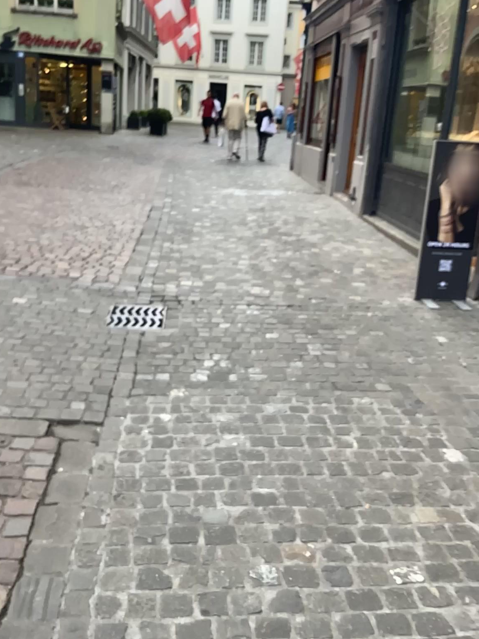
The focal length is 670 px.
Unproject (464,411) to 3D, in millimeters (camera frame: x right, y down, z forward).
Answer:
(1101, 451, 3314)

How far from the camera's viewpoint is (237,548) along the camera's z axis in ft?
7.28

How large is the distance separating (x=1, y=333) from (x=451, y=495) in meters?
2.60

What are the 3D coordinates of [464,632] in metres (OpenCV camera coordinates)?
(0.63, 0.88, 1.93)

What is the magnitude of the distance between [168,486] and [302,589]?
0.69 metres

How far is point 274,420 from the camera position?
3100 millimetres

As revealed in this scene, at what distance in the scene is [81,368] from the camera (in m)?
3.53

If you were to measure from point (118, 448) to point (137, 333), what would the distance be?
4.57 feet

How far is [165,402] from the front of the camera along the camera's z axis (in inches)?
127

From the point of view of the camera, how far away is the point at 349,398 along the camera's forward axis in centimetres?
338

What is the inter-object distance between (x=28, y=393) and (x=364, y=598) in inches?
73.1

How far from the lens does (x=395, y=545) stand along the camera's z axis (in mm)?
2288

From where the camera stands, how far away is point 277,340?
4.11 m

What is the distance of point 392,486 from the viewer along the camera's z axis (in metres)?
2.63

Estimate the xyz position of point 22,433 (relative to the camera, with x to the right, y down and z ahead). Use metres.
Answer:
(-0.91, 0.48, 2.81)

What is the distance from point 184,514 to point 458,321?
2.87m

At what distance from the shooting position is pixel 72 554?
2136 mm
